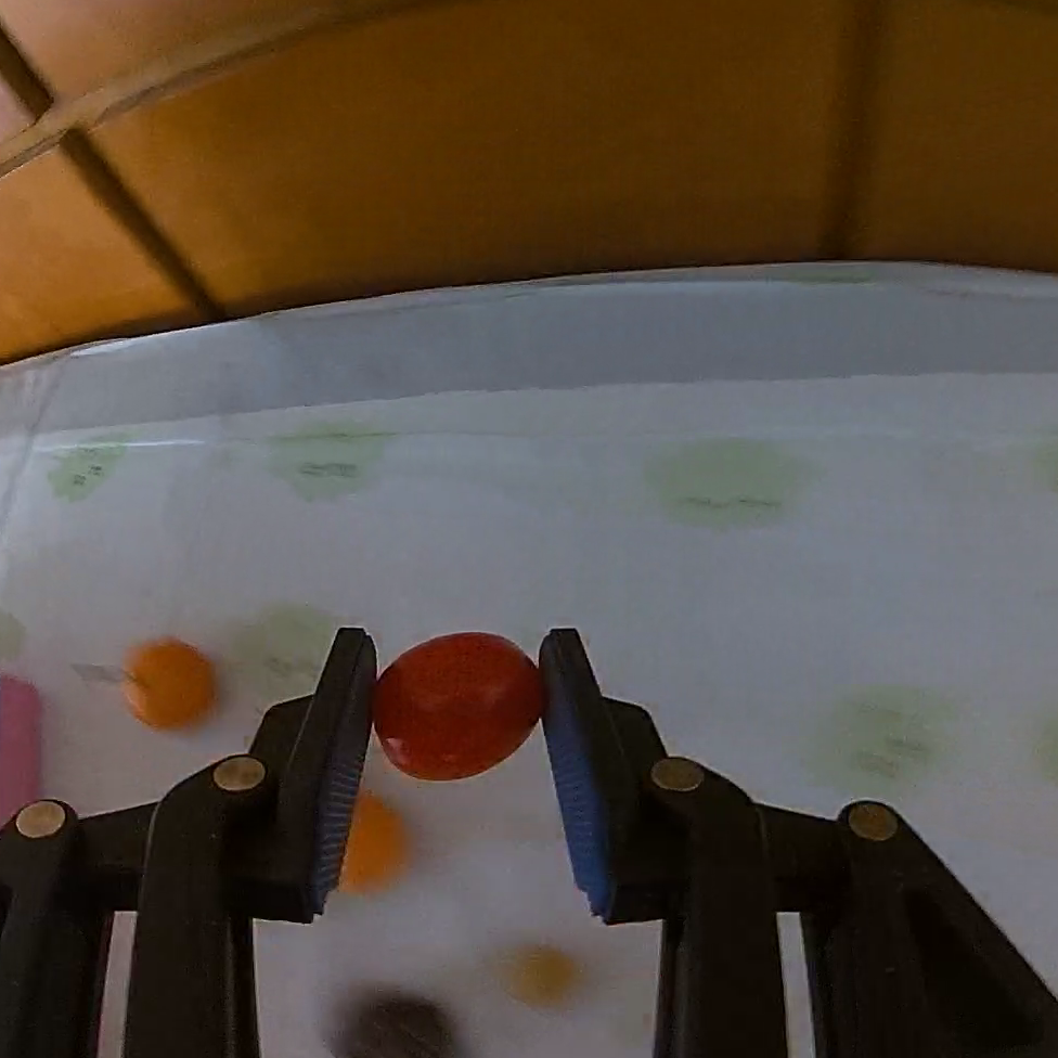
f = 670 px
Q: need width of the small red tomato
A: 29 mm
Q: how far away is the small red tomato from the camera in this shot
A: 102 mm
